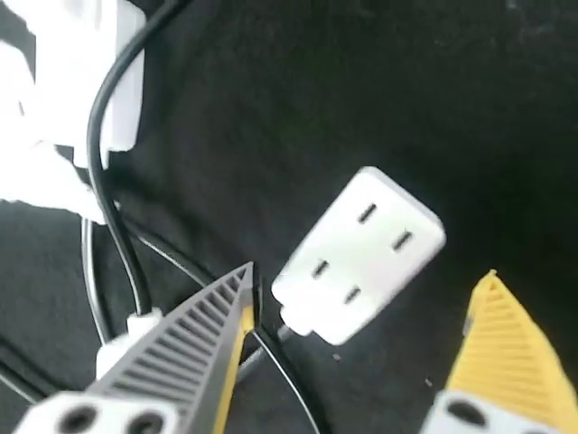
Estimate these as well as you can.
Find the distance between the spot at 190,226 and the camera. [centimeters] Its depth is about 15.0 cm.
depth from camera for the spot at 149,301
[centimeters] Its depth is about 15.1 cm.
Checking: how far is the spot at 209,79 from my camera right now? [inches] That's 5.5 in.
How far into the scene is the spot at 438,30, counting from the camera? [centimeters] Close to 12.2 cm.
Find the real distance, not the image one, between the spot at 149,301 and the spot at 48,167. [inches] Roughly 2.4 in in a straight line.
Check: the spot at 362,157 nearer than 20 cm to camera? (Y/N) Y
